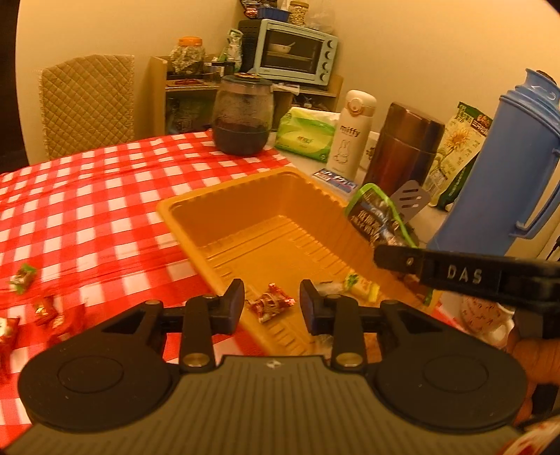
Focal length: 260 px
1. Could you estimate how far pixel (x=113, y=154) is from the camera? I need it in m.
0.470 metres
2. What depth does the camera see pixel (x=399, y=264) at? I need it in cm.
16.6 centimetres
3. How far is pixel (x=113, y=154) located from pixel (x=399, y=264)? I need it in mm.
551 millimetres
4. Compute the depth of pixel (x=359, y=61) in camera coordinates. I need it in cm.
105.8 centimetres
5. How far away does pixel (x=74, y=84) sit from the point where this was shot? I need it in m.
0.705 metres
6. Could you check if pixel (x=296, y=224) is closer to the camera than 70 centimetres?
yes
